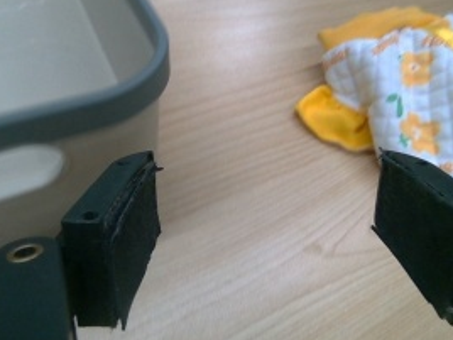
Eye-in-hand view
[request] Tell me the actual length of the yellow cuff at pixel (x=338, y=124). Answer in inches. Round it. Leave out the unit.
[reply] 2
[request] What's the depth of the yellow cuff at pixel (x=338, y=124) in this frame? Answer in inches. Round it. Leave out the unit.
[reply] 10
